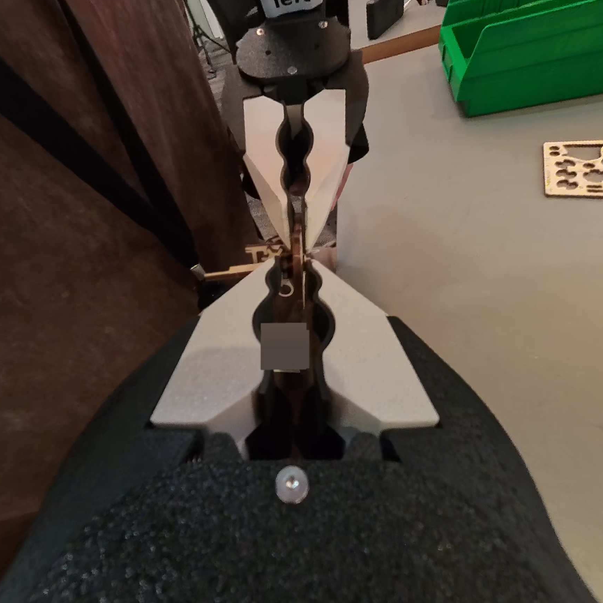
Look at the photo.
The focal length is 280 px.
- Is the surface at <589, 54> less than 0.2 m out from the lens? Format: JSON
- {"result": false}
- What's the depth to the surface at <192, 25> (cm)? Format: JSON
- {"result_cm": 327.0}
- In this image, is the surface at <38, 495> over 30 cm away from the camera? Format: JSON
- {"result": false}
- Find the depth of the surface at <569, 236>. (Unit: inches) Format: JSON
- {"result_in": 10.1}
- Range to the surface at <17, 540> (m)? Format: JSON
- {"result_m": 0.118}
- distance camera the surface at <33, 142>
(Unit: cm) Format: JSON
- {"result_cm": 12.3}
